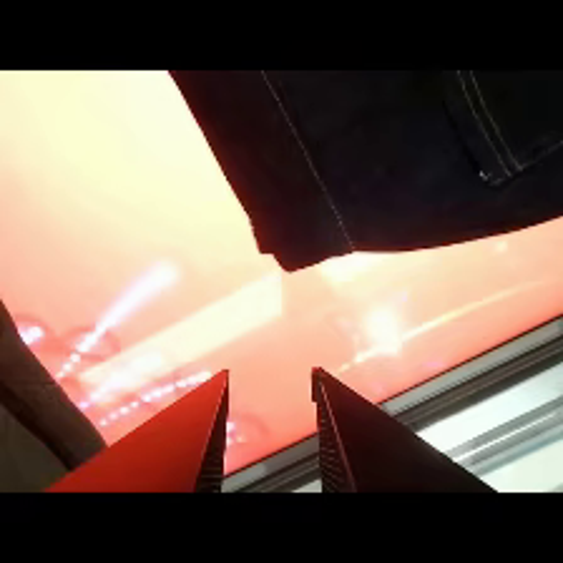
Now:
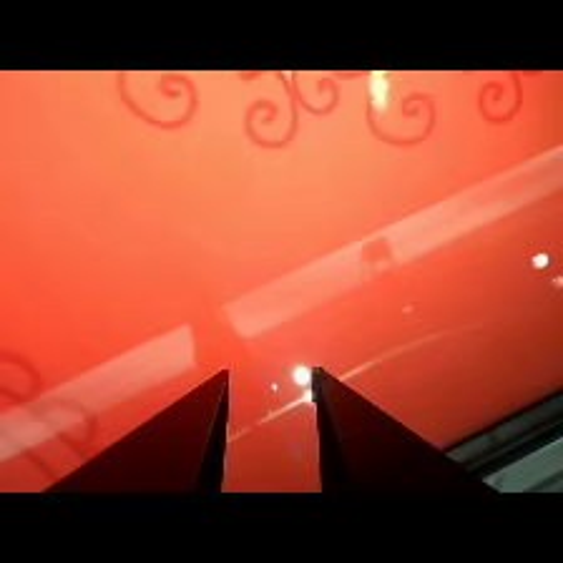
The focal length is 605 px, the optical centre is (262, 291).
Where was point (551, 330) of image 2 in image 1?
out of view
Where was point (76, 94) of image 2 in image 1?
out of view
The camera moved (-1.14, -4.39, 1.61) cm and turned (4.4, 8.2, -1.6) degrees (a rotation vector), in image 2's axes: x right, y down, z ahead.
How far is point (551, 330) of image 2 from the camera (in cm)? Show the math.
In image 1: out of view, so can't triangulate
Depth ~ 35.9 cm
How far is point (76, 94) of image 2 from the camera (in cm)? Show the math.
In image 1: out of view, so can't triangulate
Depth ~ 26.8 cm
